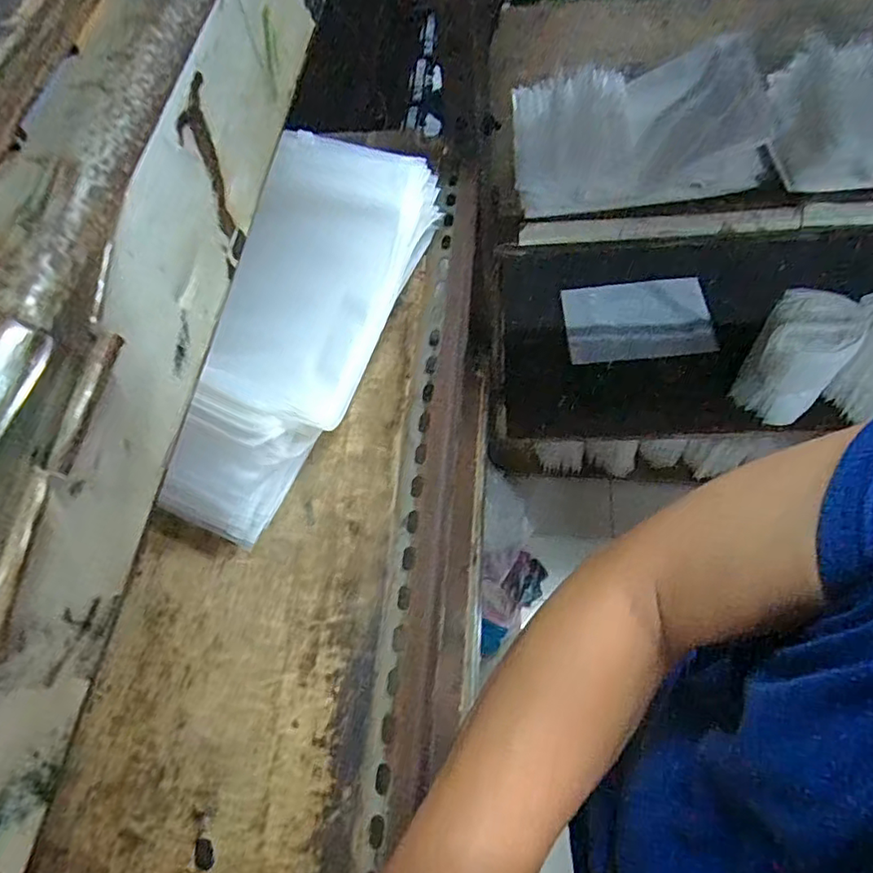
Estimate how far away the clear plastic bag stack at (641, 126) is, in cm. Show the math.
Opposite edges: (514, 159), (770, 107)
Physical size ≈ 30.2 cm
Size in pixels = sqrt((770 - 514)^2 + (159 - 107)^2) = 261 px
Focal length ≈ 600 px
Distance from the camera = focal length * physical size / size in pixels = 600 * 30.2 / 261 = 69.4 cm
